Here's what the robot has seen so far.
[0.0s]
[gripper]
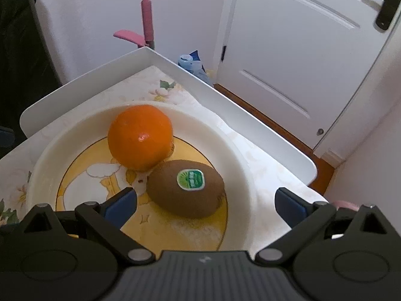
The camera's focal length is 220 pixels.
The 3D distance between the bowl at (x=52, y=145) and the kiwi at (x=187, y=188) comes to 14 cm.
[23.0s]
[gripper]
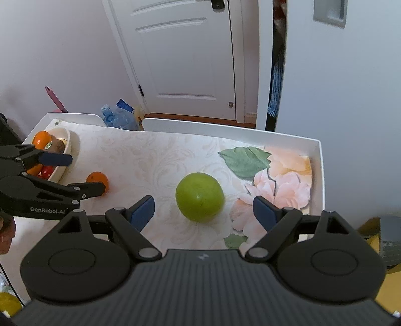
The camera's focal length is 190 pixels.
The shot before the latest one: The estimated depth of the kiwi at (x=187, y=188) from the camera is 17 cm.
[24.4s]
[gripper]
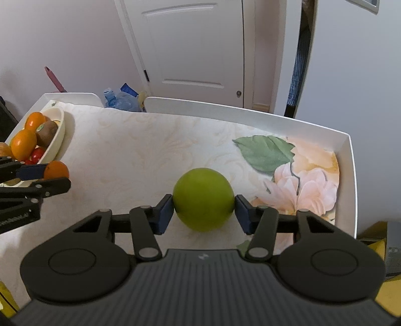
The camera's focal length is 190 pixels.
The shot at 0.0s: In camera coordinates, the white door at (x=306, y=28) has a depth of 85 cm.
